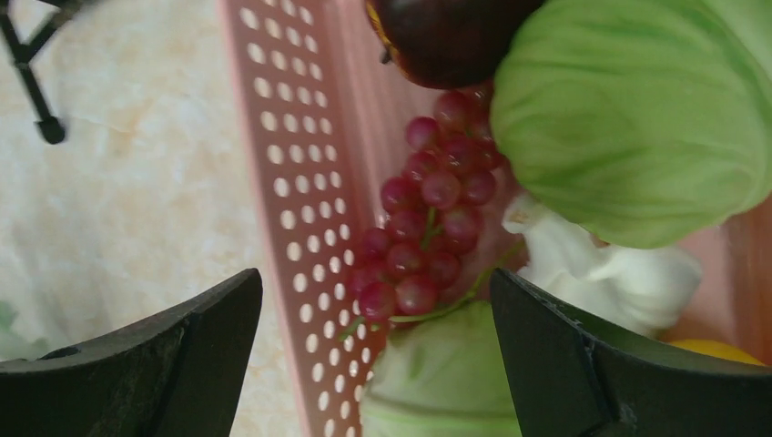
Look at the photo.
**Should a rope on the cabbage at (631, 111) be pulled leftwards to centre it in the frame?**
yes

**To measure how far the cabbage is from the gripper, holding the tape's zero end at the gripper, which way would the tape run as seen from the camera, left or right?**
right

